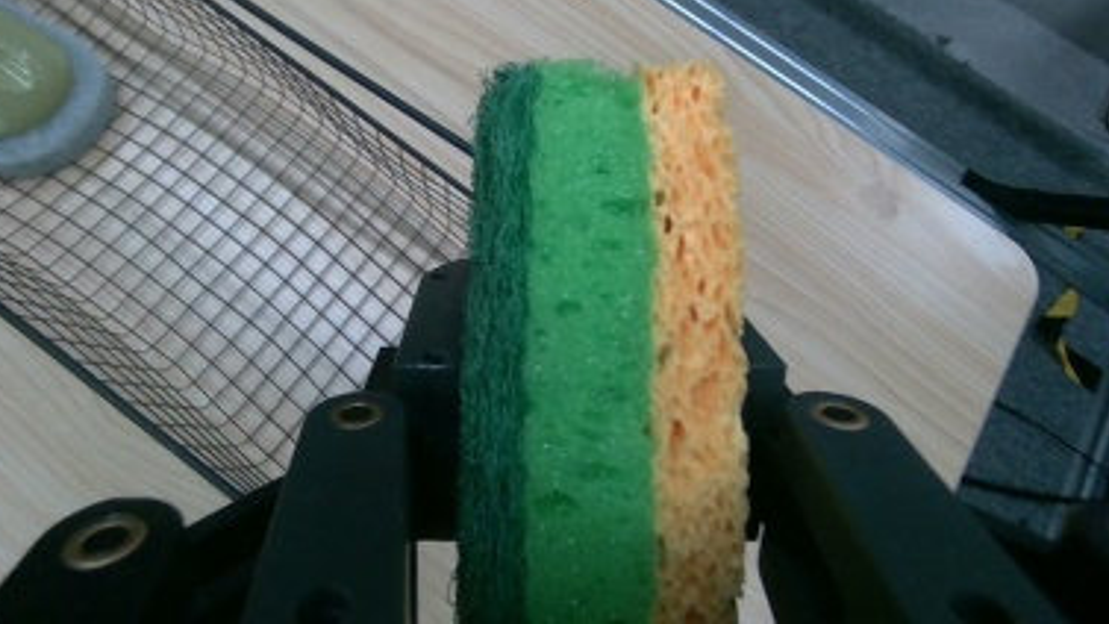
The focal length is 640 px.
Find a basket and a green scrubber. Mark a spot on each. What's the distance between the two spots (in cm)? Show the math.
Basket: pixel (207, 263), depth ≈ 31.6 cm
Green scrubber: pixel (557, 507), depth ≈ 5.8 cm
Gap across the image ≈ 15.5 cm
Depth gap = 31.6 - 5.8 = 25.8 cm
Straight-line distance = √(gap across the image² + depth gap²) = √(15.5² + 25.8²) = 30.1 cm
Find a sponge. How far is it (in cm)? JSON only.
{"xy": [1, 86], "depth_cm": 29.2}
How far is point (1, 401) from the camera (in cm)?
28.8
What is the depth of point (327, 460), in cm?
6.5
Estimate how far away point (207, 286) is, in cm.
31.3
